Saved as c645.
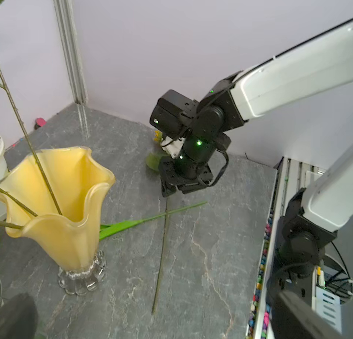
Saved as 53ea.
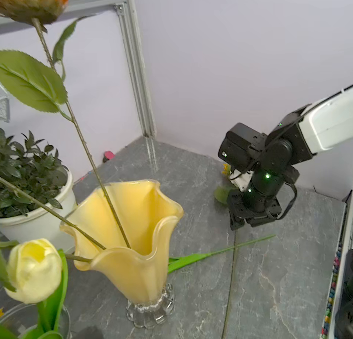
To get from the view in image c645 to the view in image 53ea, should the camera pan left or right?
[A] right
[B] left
[B] left
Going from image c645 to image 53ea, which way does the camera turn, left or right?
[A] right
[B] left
[B] left
